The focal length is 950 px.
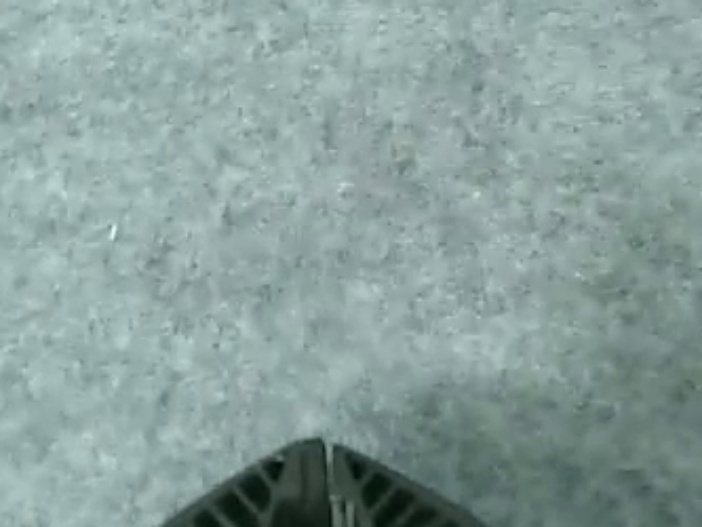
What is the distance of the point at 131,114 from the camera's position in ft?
0.669

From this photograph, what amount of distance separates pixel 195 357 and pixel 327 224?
3.6 cm

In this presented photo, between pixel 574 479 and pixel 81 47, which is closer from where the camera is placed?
pixel 574 479

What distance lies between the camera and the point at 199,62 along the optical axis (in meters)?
0.209

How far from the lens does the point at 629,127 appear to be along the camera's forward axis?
0.192 metres

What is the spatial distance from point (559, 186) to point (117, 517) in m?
0.103

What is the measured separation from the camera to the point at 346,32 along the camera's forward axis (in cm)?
21.0

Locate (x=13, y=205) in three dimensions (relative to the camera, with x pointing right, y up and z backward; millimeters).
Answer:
(-67, 11, -194)

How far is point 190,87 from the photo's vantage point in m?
0.206

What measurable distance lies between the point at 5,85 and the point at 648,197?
0.449 feet

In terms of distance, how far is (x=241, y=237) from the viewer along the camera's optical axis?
187 mm

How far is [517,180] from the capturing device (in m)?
0.188

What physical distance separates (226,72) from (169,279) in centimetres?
5.1

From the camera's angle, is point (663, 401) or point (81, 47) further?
point (81, 47)

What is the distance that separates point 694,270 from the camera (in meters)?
0.176

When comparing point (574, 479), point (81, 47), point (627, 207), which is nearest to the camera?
point (574, 479)

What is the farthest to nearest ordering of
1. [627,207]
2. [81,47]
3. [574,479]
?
[81,47]
[627,207]
[574,479]

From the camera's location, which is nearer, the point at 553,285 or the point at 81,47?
the point at 553,285

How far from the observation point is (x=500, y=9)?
0.688ft

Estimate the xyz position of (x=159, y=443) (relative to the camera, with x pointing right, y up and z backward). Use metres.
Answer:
(-0.034, -0.032, -0.169)

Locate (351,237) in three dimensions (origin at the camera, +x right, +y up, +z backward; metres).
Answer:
(0.000, 0.005, -0.185)

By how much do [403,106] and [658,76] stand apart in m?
0.053

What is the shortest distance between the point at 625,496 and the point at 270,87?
11.0 cm
